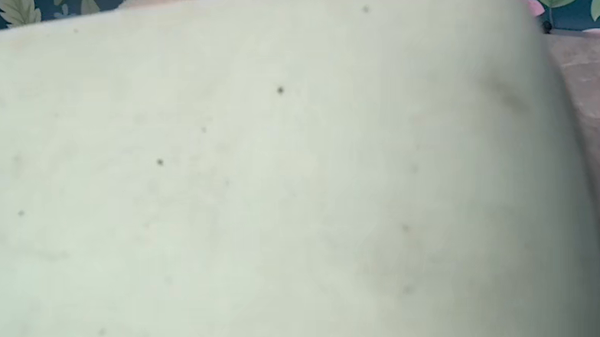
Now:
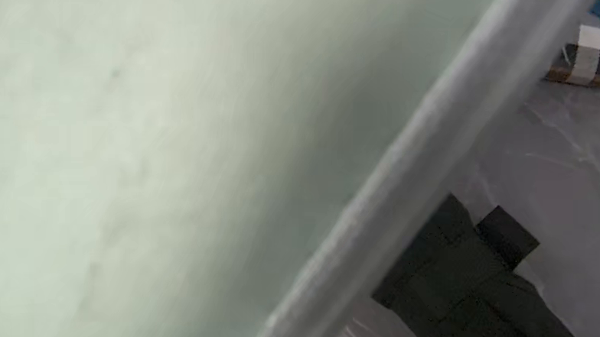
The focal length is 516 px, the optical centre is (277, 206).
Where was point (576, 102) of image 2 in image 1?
hidden
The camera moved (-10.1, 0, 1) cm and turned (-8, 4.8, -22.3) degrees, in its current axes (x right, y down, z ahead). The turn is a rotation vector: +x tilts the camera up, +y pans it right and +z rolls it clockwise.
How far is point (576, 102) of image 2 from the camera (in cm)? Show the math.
Match in image 1: hidden, so can't triangulate
Estimated depth: about 41.6 cm
